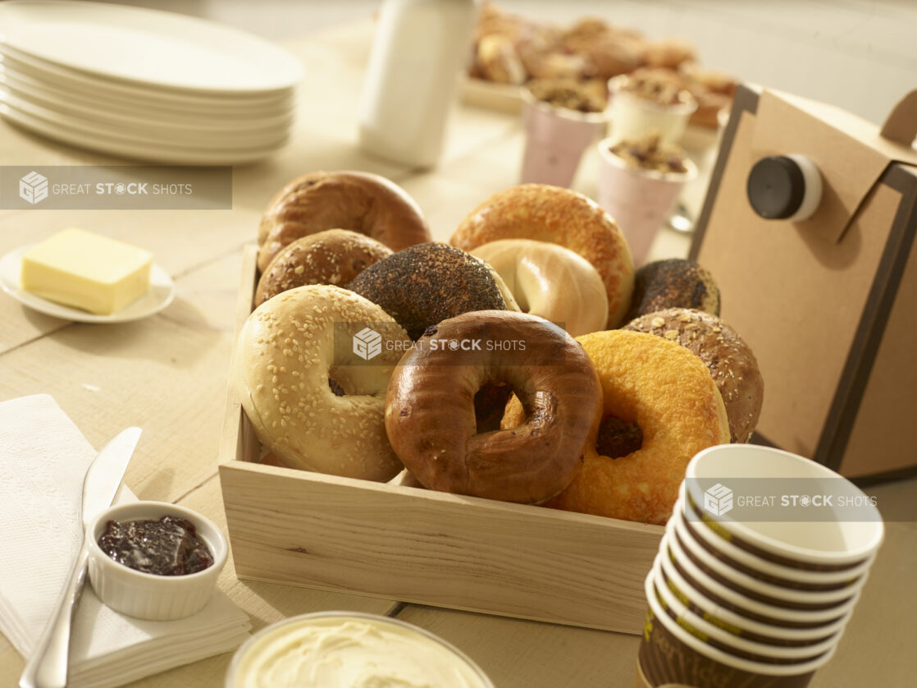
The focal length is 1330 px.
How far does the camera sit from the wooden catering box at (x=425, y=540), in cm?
I'd estimate 67.4 cm.

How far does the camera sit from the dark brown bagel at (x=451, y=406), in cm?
I'd estimate 67.3 cm.

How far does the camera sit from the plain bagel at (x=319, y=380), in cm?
I'd estimate 71.4 cm.

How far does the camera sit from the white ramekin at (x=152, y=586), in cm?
I'd estimate 61.8 cm.

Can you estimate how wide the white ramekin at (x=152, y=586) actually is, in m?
Looks like 0.061 m.

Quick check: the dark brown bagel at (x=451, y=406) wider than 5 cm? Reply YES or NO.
YES

